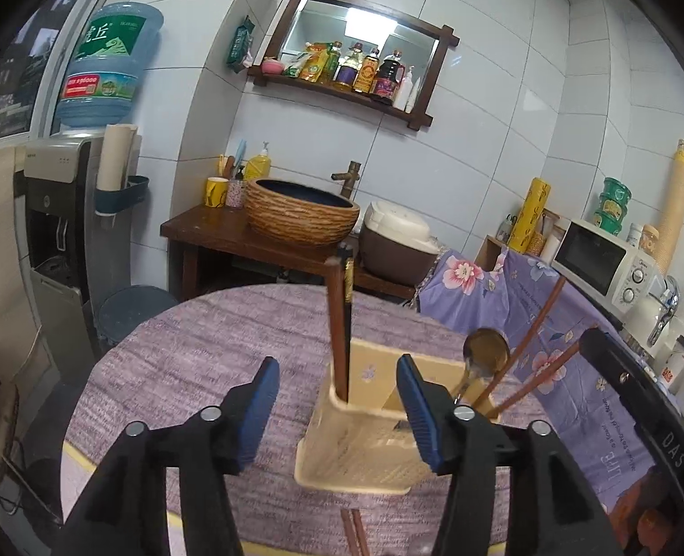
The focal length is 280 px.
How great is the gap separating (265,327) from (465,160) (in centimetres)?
112.7

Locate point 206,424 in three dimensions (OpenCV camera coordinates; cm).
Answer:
(-4.0, 4.3, 6.5)

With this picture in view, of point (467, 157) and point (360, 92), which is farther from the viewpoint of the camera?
point (467, 157)

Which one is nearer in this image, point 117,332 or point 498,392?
point 498,392

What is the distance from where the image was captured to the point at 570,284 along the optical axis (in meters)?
0.74

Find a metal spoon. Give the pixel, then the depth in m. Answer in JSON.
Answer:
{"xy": [485, 353], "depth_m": 0.204}

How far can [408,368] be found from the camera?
0.329 ft

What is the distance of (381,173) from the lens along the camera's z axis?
3.593 feet

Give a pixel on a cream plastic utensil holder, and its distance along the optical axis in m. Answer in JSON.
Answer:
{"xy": [364, 442], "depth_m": 0.172}

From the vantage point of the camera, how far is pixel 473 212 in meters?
1.19

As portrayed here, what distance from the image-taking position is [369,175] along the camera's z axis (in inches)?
43.20

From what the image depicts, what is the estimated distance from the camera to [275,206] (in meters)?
0.72

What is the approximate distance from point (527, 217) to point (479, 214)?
25.5 cm

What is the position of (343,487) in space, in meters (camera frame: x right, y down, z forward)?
(0.002, 0.214, 0.221)

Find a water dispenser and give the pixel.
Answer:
(61, 223)

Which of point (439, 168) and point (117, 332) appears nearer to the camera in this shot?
point (117, 332)

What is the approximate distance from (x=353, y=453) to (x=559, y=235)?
1.19m

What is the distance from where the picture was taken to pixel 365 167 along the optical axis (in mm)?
1082

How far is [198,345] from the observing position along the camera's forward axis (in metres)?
0.34

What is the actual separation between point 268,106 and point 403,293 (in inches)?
35.51
